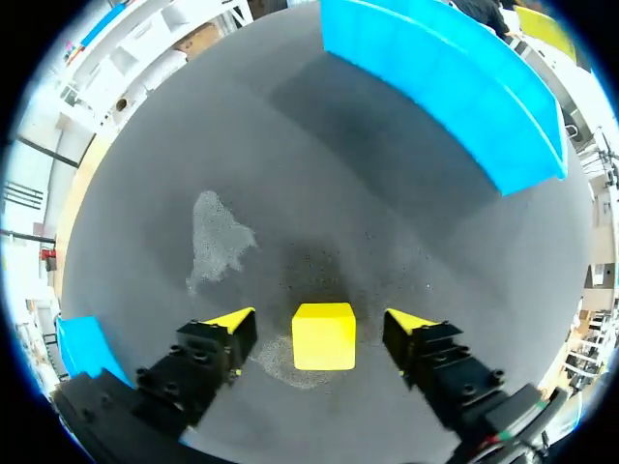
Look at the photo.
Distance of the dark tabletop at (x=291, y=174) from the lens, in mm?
129 millimetres
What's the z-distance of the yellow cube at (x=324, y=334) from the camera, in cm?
8 centimetres
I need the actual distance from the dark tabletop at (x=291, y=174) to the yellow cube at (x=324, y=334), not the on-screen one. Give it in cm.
10 centimetres
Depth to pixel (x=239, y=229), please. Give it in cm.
13 centimetres
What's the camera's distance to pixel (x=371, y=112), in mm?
133 millimetres
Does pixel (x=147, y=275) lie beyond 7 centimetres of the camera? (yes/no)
yes
